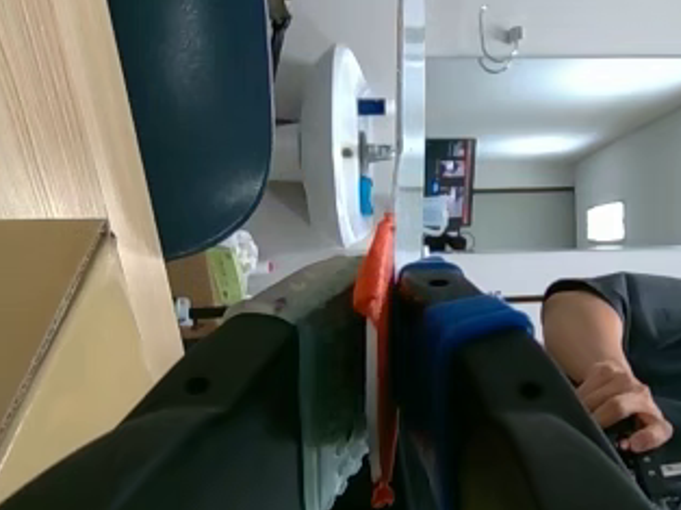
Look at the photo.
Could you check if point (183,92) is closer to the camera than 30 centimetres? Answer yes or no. no
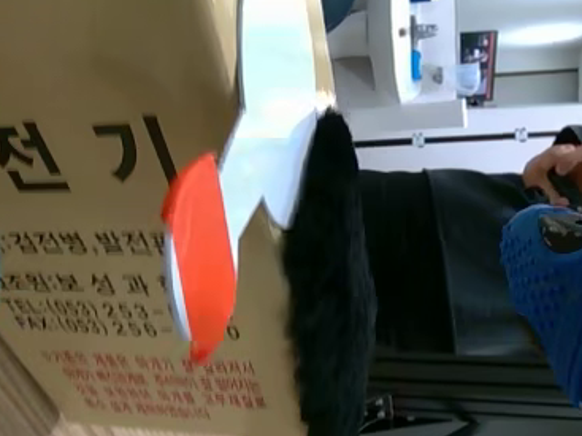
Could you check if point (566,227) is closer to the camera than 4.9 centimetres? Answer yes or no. no
